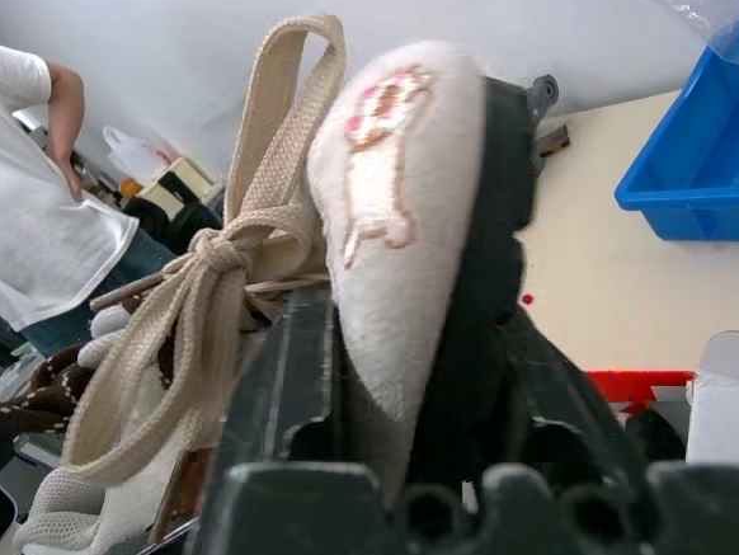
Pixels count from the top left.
Estimate the camera's range to the point at (635, 409).
Answer:
About 27.5 centimeters.
Based on this photo, what's the distance between the point at (104, 243) and the point at (358, 252)?
Answer:
Roughly 113.0 centimeters in a straight line.
is the camera less than 50 centimeters away from the point at (104, 243)
Return a boolean.
Answer:
false
